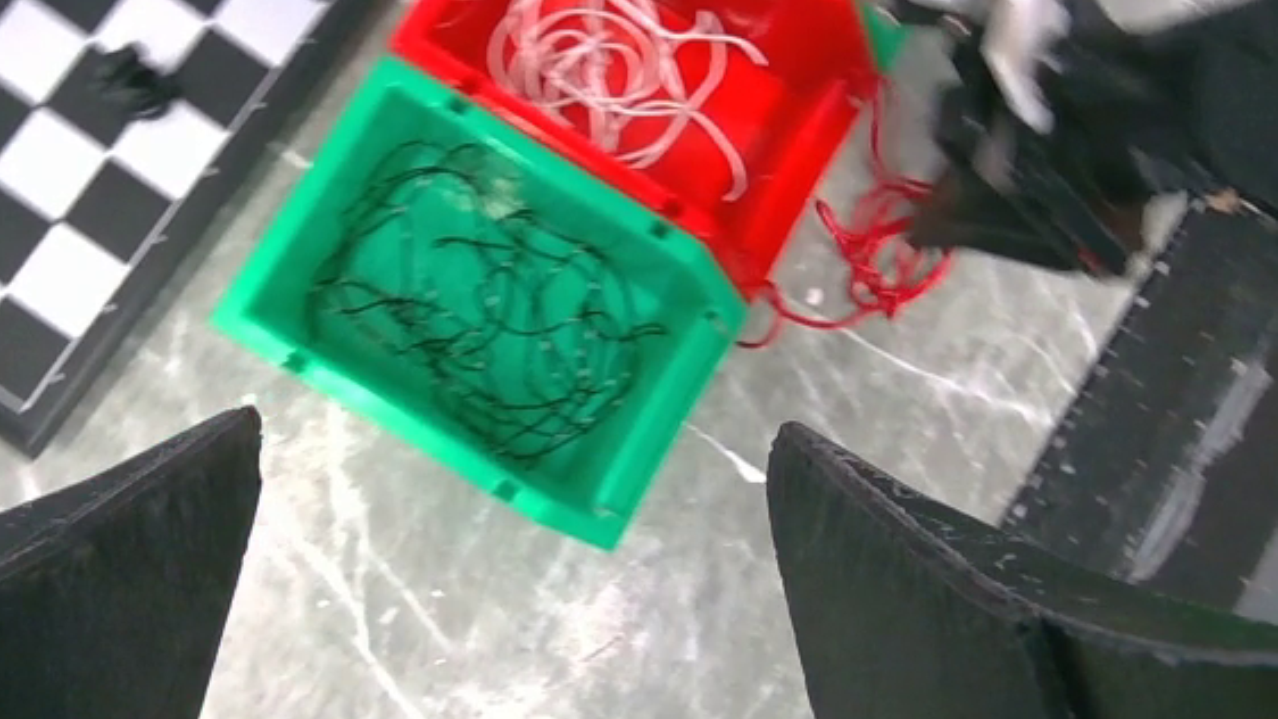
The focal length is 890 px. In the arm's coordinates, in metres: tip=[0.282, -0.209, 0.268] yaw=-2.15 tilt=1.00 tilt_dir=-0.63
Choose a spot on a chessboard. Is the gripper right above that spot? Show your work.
Chessboard: at (28, 53)
Spot straight below the gripper: (491, 436)
Gap right in the picture ~ -0.201 m
Gap up in the picture ~ 0.159 m
Picture right, in the arm's axes = (cos(yaw), sin(yaw)) = (cos(-2.15), sin(-2.15)) = (-0.547, -0.837)
Picture up, in the arm's axes = (-sin(yaw), cos(yaw)) = (0.837, -0.547)
Move = gap right * picture right + gap up * picture up = -0.201 * (-0.547, -0.837) + 0.159 * (0.837, -0.547) = (0.243, 0.081) m
New position = tip + move = (0.282, -0.209) + (0.243, 0.081) = (0.525, -0.128) m
Distance to move = sqrt(0.243**2 + 0.081**2) = 0.256 m
Lined up (within 0.02 m)? 0.256 >= 0.02, so no
